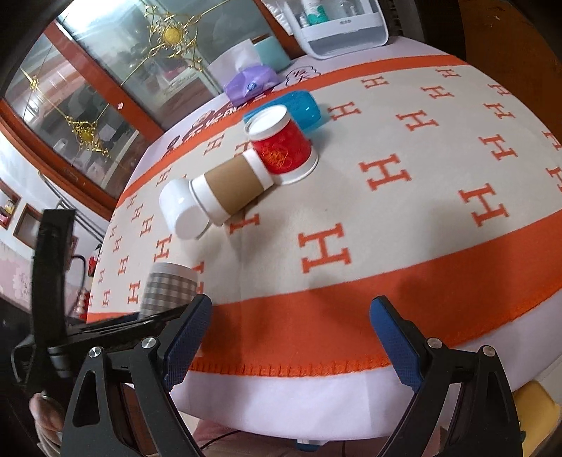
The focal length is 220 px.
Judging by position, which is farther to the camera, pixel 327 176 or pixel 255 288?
pixel 327 176

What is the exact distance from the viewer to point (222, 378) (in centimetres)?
18.2

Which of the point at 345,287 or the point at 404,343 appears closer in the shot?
the point at 404,343

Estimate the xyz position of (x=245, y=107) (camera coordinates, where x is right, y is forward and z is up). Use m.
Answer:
(-0.109, 0.440, 0.326)

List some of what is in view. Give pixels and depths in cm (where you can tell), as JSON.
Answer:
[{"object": "cream blanket", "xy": [403, 210], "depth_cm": 18.2}, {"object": "pale teal box", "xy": [272, 52]}]

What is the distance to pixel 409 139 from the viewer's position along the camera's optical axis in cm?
21.3

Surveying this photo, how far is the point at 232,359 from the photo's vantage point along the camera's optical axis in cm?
18.7

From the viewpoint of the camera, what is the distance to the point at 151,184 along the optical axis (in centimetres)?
48.4

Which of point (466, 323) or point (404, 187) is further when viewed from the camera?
point (404, 187)

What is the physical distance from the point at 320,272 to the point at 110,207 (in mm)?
1534

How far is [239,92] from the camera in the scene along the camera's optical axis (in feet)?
1.413

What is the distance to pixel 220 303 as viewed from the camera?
222mm

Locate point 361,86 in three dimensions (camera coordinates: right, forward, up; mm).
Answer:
(130, 303, 284)

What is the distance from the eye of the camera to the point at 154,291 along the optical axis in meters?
0.170

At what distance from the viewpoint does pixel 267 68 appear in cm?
40.5

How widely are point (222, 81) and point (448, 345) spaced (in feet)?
2.096

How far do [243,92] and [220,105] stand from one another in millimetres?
155

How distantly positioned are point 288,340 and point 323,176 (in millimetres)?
180
